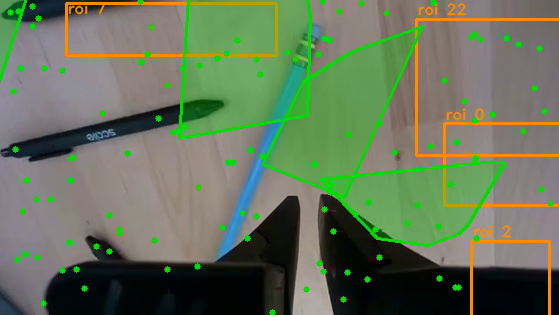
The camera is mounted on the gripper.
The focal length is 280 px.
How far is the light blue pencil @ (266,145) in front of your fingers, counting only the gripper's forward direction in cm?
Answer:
around 5.1 centimeters
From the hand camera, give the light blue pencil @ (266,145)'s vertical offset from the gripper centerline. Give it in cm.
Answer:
up 1.0 centimeters
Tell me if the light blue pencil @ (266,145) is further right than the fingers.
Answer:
no
